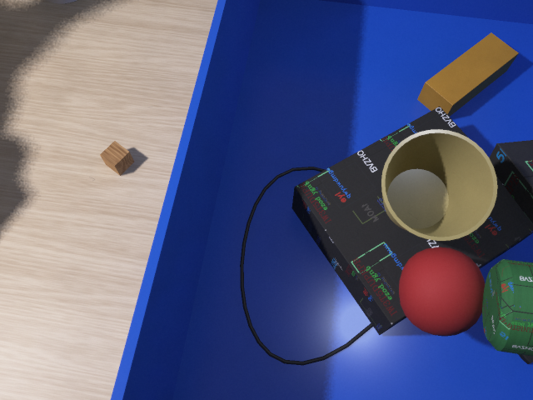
Question: Is the distance from the camera to the cup at 439,185 smaller than the distance from the camera to the block at 117,157? (yes/no)
Answer: Yes.

Question: What's the depth of point 216,211 in this frame? Use a full sentence.
Answer: The distance from the camera to point 216,211 is 21.2 inches.

Question: How far does the block at 117,157 sit from the cup at 439,185? Use a full sentence.
Answer: The cup at 439,185 and the block at 117,157 are 13.5 inches apart.

Question: What depth does the camera see point 524,75 at? Use a full sentence.
Answer: The camera is separated from point 524,75 by 24.2 inches.

Question: How far away does point 89,159 sit from the point where this was shot? Use a full sentence.
Answer: From the lens, point 89,159 is about 22.4 inches away.

Question: I want to know how far point 401,399 is from the camera. Use a full sentence.
Answer: Measured from the camera, point 401,399 is 18.0 inches away.

